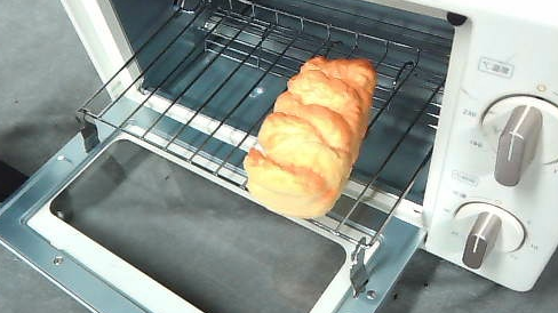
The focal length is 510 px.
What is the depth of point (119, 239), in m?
0.43
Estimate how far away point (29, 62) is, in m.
0.60
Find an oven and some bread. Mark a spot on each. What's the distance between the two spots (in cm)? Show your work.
Oven: at (250, 301), depth ≈ 37.9 cm
Bread: at (304, 155), depth ≈ 28.2 cm
Offset across the image ≈ 9.6 cm
Depth offset = 37.9 - 28.2 = 9.7 cm
Distance = √(offset across the image² + depth offset²) = √(9.6² + 9.7²) = 13.6 cm
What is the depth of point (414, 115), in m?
0.40
